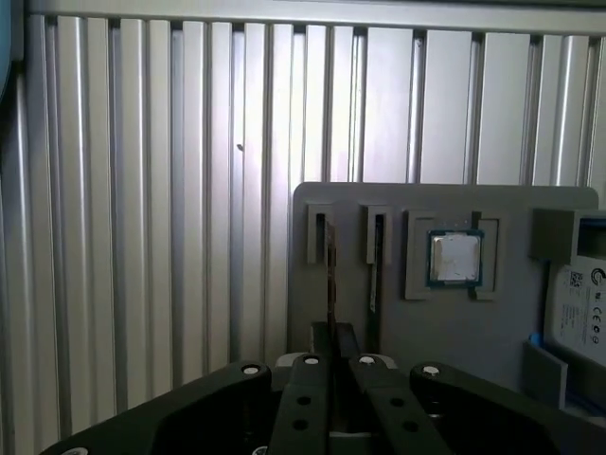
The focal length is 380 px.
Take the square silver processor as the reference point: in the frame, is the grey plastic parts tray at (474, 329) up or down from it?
Down

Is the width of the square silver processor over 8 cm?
Nope

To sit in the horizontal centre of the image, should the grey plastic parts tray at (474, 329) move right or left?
Left

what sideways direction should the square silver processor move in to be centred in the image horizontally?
Left

